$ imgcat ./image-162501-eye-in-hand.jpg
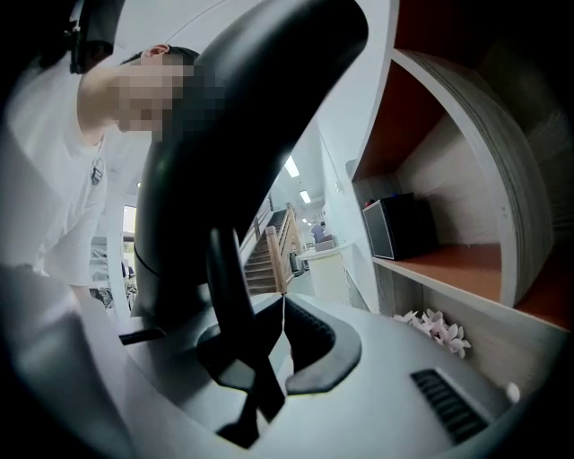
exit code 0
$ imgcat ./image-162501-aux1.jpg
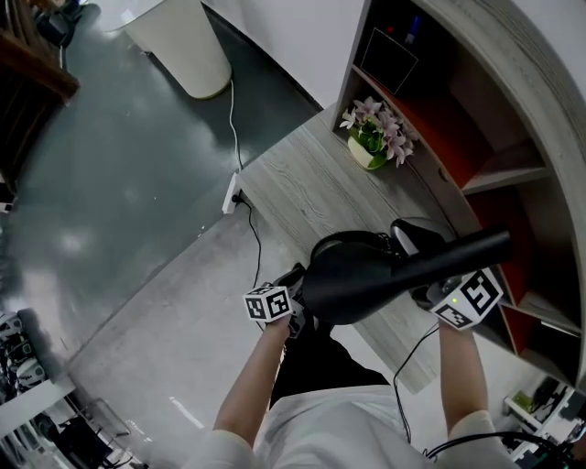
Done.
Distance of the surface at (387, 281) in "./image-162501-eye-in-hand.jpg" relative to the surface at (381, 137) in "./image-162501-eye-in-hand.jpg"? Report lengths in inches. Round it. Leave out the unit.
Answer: 13
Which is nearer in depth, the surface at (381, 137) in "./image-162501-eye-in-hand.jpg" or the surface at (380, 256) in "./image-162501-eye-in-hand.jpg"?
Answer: surface at (381, 137) in "./image-162501-eye-in-hand.jpg"
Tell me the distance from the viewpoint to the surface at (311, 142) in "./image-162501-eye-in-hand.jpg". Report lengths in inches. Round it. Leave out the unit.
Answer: 81
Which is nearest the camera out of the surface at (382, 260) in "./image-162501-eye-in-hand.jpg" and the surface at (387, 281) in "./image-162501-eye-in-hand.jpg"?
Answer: surface at (382, 260) in "./image-162501-eye-in-hand.jpg"
